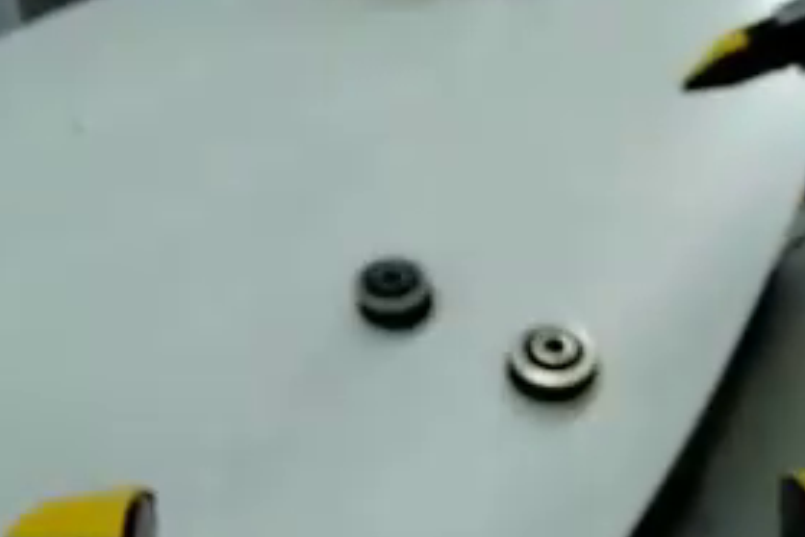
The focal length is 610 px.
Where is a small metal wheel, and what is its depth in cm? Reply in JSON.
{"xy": [555, 356], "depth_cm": 28.4}
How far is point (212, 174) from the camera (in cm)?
45.2
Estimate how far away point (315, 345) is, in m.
0.315
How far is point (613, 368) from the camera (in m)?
0.299
